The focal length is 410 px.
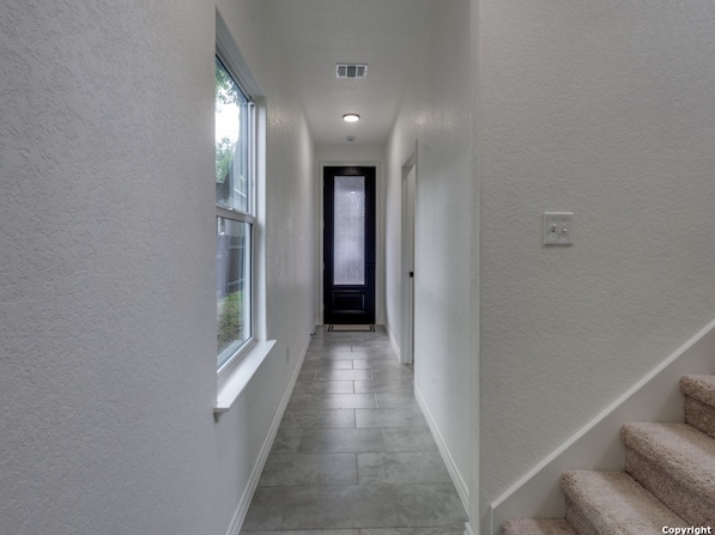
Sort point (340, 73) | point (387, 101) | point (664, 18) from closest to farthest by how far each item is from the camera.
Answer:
point (664, 18), point (340, 73), point (387, 101)

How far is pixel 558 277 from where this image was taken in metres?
1.52

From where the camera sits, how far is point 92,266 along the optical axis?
0.73 m

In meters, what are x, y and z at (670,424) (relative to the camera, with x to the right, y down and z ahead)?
(1.16, 0.58, 1.52)

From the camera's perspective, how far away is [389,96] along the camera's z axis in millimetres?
3855

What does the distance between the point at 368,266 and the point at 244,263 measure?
3890 millimetres

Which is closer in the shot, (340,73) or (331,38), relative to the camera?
(331,38)

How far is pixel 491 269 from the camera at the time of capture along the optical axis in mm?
1494

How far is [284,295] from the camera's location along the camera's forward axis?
3.02 meters

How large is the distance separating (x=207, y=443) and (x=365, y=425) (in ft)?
4.94

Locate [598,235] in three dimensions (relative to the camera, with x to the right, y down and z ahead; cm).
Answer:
(90, -12, 152)

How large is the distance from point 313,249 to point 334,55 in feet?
9.20

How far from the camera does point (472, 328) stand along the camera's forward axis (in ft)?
5.24

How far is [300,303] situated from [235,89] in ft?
7.65

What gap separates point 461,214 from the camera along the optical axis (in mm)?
1842

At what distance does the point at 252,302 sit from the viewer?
91.3 inches

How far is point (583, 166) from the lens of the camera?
4.92 feet

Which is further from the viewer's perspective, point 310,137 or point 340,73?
point 310,137

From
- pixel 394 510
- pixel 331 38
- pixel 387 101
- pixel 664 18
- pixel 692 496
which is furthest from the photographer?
pixel 387 101

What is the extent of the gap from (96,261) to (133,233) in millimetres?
141

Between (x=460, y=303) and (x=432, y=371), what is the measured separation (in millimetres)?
844

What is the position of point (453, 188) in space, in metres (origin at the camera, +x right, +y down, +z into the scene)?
(0.48, -0.40, 2.03)

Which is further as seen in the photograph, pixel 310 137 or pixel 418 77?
pixel 310 137
